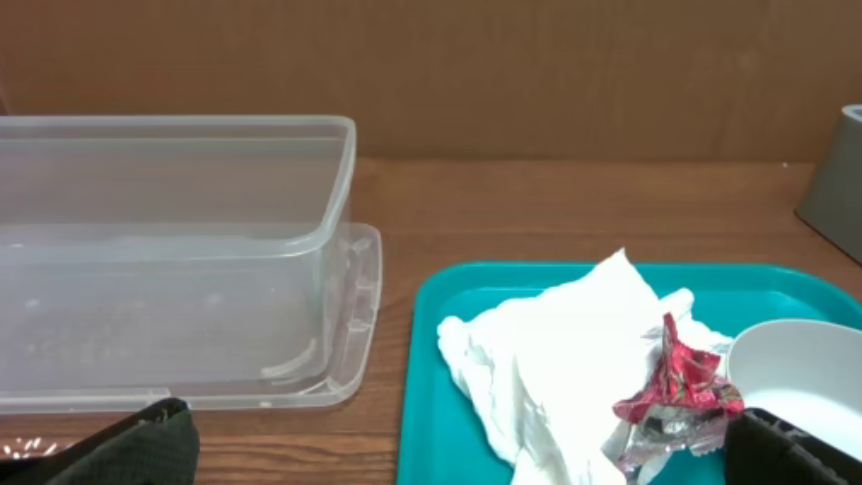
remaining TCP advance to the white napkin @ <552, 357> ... 18 centimeters
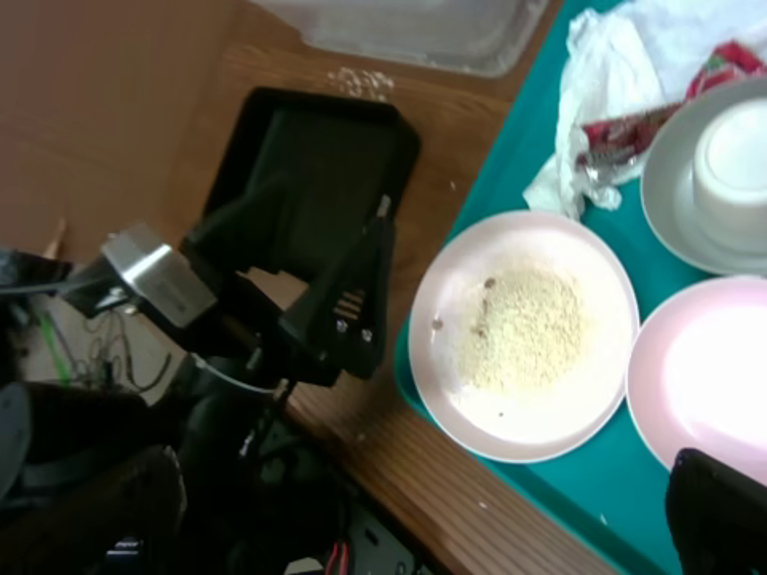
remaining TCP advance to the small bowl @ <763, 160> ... 18 centimeters
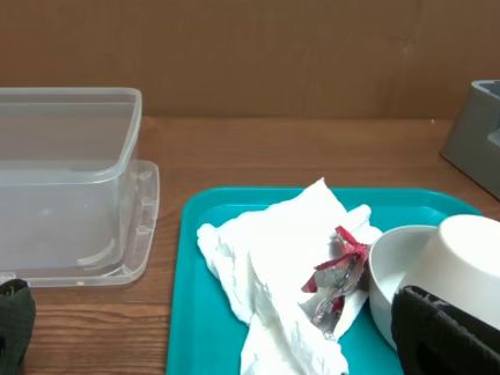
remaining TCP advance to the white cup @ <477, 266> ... 10 centimeters
